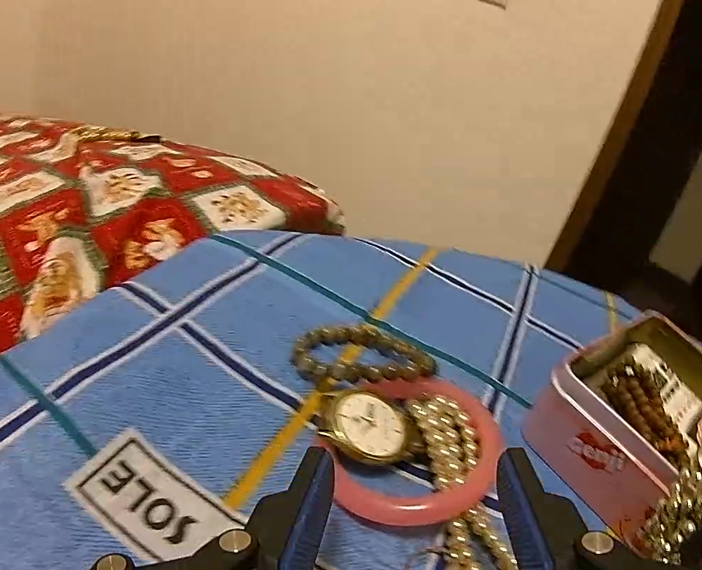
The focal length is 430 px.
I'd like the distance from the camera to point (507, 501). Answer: 9.1 centimetres
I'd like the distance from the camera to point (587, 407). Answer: 16.6 centimetres
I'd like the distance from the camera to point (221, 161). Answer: 47.9 centimetres
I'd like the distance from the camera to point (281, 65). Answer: 123.2 centimetres
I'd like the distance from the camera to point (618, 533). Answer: 14.9 centimetres
